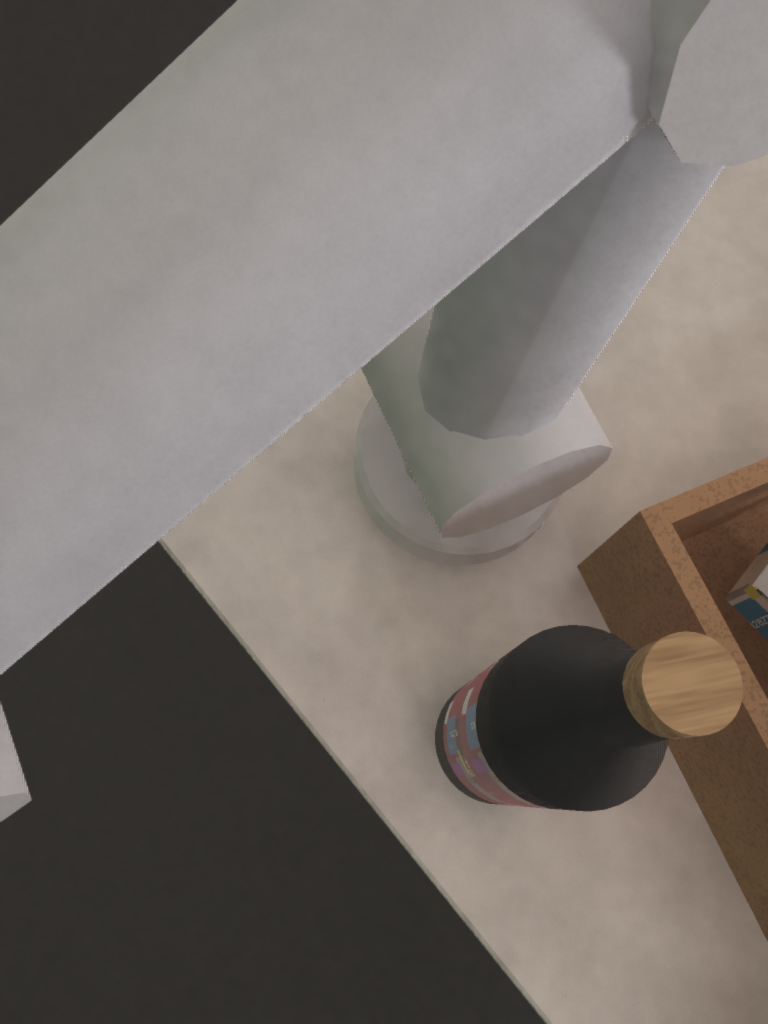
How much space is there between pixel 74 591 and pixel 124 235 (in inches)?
3.47

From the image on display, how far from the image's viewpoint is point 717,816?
51.4cm

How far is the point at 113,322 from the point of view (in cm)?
17.8

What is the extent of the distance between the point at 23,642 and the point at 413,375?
0.935 ft

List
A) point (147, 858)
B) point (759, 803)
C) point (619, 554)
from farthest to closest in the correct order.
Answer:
point (147, 858)
point (619, 554)
point (759, 803)

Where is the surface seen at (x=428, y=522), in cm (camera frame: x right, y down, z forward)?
(2.8, 0.7, 54.1)

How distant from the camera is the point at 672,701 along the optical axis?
0.820 ft

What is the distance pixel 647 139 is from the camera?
240 millimetres

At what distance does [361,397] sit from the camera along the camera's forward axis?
60.3 centimetres

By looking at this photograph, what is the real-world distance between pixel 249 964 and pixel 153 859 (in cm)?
21.8

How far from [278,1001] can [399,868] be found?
26.3 centimetres

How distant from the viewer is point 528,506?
518 millimetres

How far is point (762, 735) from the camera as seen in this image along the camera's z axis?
430 mm

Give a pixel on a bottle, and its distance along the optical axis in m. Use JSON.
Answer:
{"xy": [582, 716], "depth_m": 0.308}

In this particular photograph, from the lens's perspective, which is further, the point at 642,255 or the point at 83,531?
the point at 642,255

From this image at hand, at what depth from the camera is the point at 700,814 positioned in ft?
1.748

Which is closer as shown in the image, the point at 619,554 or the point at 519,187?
the point at 519,187

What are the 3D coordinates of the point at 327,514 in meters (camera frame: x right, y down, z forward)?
(-0.038, 0.002, 0.575)
